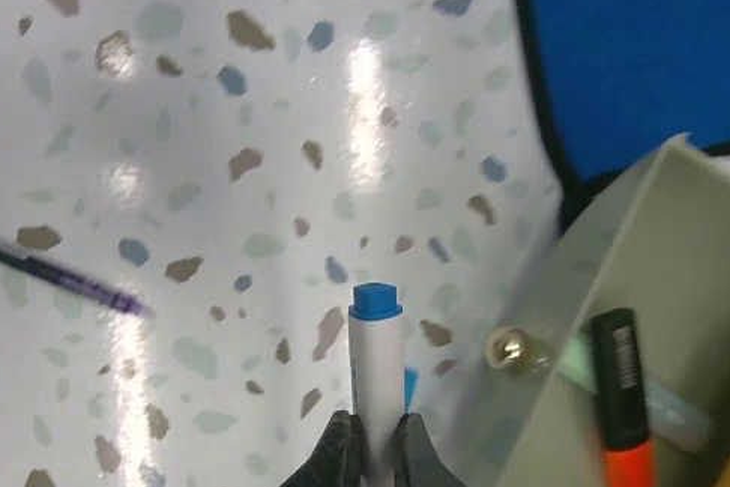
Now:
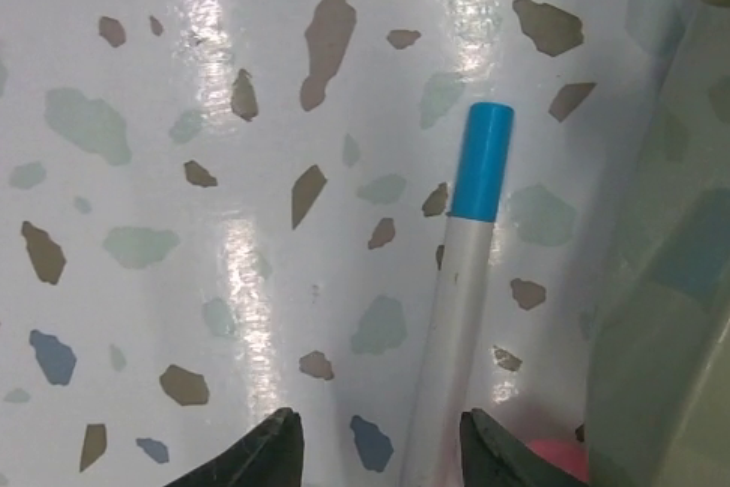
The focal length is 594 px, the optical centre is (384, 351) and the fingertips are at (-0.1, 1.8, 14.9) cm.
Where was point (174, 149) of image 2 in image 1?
[242, 373]
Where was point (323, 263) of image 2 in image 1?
[316, 438]
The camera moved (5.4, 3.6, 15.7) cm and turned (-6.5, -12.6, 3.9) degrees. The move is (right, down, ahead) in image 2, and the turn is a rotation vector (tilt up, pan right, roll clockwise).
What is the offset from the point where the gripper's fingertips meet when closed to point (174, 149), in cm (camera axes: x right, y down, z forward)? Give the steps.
In image 1: (242, 373)
Lens distortion: small
With the camera's turn undone = (242, 373) rotated by (6.5, 12.6, -3.9) degrees = (375, 311)
Parallax in x = 375 - 174 = 201 px
Pixels from centre = 375 - 384 = -9 px
Depth = (focal length · move right - pixels from centre · move ahead) / parallax = (594 · 5.4 - (-9) · 15.7) / 201 = (3207.6 - (-141.3)) / 201 = 3348.9 / 201 = 16.7 cm
Right of the camera = (x - centre x) · depth / focal length = (174 - 384) · 16.7 / 594 = -5.9 cm
Down from the camera = (y - centre y) · depth / focal length = (149 - 351) · 16.7 / 594 = -5.7 cm
From the fingertips = (right, down, depth) - fingertips = (-5.9, -5.7, 16.7) - (-0.1, 1.8, 14.9) = (-5.8, -7.5, 1.8) cm
Between the fingers? no
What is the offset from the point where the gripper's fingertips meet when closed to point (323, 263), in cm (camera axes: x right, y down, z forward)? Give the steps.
In image 1: (316, 438)
Lens distortion: small
With the camera's turn undone = (316, 438) rotated by (6.5, 12.6, -3.9) degrees = (451, 370)
Parallax in x = 451 - 323 = 128 px
Pixels from centre = 451 - 384 = 67 px
Depth = (focal length · move right - pixels from centre · move ahead) / parallax = (594 · 5.4 - 67 · 15.7) / 128 = (3207.6 - 1051.9) / 128 = 2155.7 / 128 = 16.8 cm
Right of the camera = (x - centre x) · depth / focal length = (323 - 384) · 16.8 / 594 = -1.7 cm
Down from the camera = (y - centre y) · depth / focal length = (263 - 351) · 16.8 / 594 = -2.5 cm
From the fingertips = (right, down, depth) - fingertips = (-1.7, -2.5, 16.8) - (-0.1, 1.8, 14.9) = (-1.6, -4.3, 1.9) cm
Between the fingers? no
